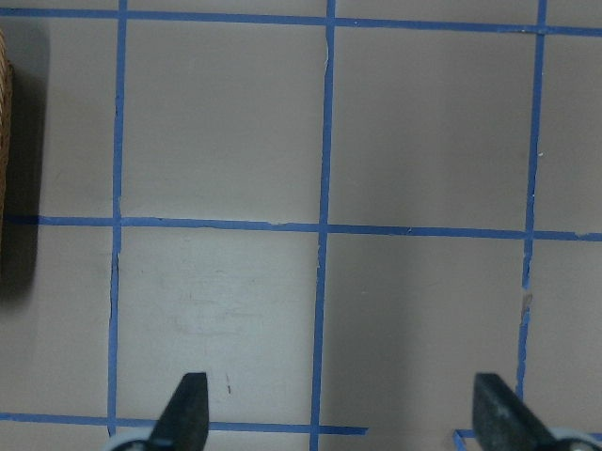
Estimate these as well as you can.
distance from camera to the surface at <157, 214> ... 0.51 m.
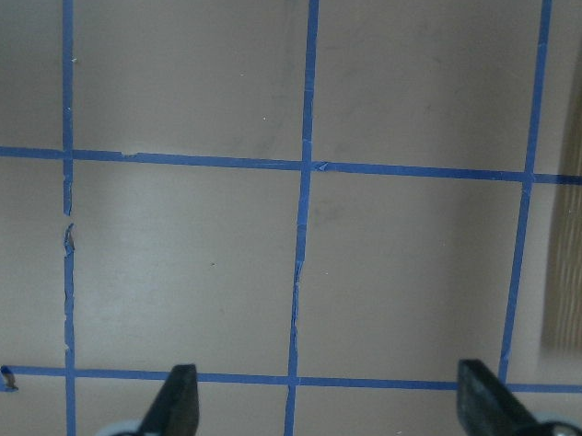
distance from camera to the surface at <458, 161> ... 0.45 m.
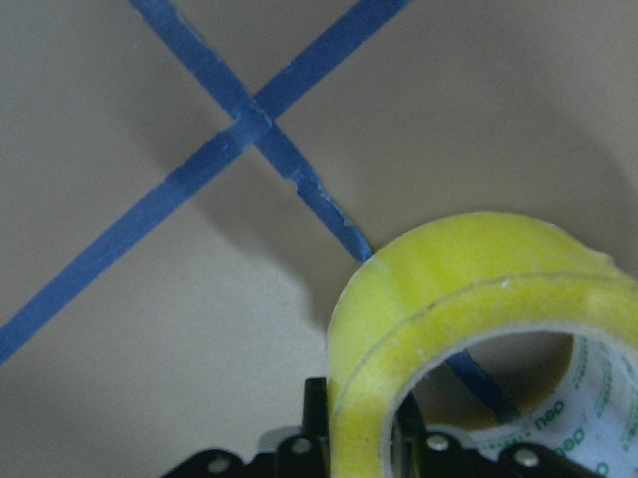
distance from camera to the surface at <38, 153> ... 0.15 m.
